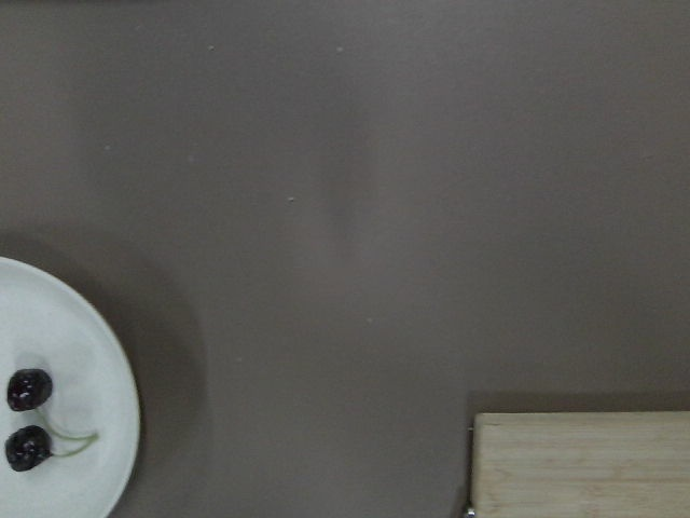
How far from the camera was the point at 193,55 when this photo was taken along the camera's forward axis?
0.308 meters

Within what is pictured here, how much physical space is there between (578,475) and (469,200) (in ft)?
0.611

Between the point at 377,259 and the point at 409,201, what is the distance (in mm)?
42

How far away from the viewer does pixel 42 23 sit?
0.308m

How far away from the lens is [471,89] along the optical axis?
307 mm

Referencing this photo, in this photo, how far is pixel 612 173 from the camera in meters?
0.311

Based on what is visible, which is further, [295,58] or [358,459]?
[358,459]

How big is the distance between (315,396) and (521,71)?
0.243 m

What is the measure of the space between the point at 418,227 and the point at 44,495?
1.003 ft

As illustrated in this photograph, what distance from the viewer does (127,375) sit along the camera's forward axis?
0.299 meters

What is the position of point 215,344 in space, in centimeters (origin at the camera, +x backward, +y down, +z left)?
(-32.5, 5.7, 8.6)

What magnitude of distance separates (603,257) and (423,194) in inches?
4.77

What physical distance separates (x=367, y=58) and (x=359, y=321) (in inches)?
6.45

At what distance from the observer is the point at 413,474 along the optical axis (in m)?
0.331

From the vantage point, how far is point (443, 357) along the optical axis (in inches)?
12.74

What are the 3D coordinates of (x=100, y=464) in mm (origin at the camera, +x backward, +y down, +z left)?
(-327, 136, 161)

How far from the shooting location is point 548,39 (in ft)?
0.996

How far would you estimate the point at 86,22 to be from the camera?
307 millimetres

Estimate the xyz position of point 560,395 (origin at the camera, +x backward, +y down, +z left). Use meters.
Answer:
(-0.325, 0.090, -0.139)
